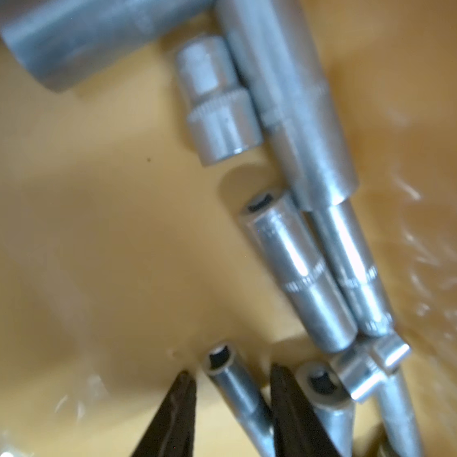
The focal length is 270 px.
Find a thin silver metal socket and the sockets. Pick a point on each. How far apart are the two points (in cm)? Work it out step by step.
Thin silver metal socket: at (233, 388), depth ≈ 8.5 cm
Sockets: at (298, 275), depth ≈ 7.7 cm
Offset across the image ≈ 3.9 cm
Depth offset = 8.5 − 7.7 = 0.8 cm
Total distance = √(offset across the image² + depth offset²) = √(3.9² + 0.8²) = 4.0 cm
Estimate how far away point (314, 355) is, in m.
0.09
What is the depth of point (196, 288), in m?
0.09
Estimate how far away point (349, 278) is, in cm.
7.8
